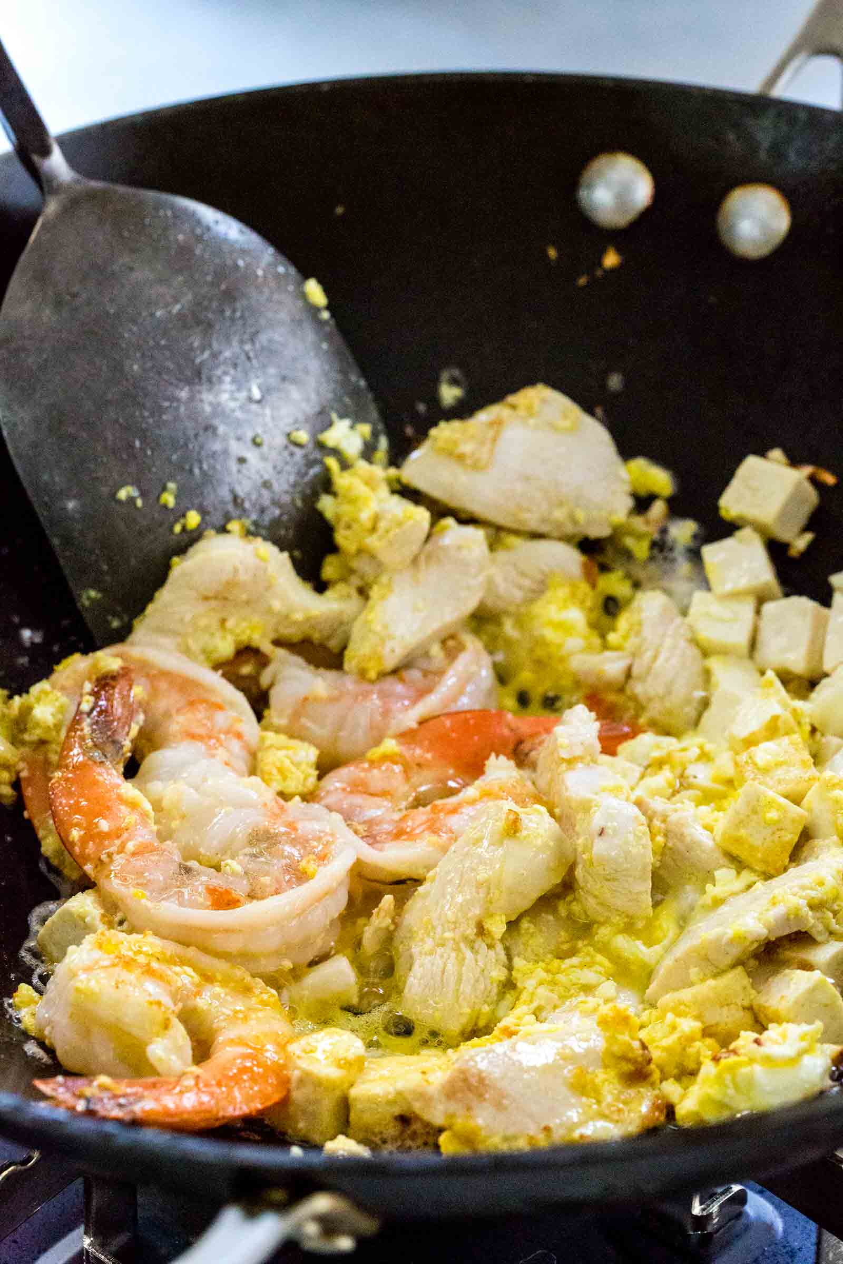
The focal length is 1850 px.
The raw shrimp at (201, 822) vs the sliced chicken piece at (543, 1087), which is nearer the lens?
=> The sliced chicken piece
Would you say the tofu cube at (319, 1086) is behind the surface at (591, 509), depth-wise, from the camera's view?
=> No
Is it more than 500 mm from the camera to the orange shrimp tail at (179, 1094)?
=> No
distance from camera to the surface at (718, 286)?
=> About 49.1 cm
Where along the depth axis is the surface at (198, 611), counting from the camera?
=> About 44.6 cm
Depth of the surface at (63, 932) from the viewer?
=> About 37.6 cm
